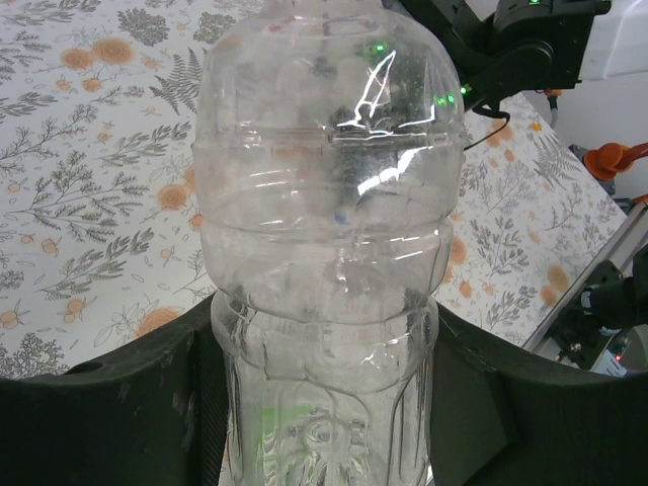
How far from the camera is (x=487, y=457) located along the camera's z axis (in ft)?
0.235

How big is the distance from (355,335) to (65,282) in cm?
35.6

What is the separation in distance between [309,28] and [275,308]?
2.37 inches

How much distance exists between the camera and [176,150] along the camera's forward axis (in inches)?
17.41

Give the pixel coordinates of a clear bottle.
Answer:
[324,203]

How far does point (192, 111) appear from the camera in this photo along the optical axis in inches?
18.48

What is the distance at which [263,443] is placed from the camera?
0.094 metres

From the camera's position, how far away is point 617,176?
747mm

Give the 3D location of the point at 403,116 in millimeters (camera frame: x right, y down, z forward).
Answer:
(18, -27, 84)

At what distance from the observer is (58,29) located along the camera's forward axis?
450 millimetres

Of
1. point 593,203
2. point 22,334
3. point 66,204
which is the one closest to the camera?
point 22,334

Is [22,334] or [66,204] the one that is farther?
[66,204]

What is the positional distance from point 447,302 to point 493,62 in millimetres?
283

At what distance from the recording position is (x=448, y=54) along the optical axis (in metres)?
0.312

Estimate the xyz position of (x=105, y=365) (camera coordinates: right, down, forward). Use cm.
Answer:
(-4.1, 2.3, 7.6)

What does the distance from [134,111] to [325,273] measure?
444mm

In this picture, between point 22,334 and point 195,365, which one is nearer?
point 195,365

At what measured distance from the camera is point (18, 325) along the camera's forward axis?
0.328 meters
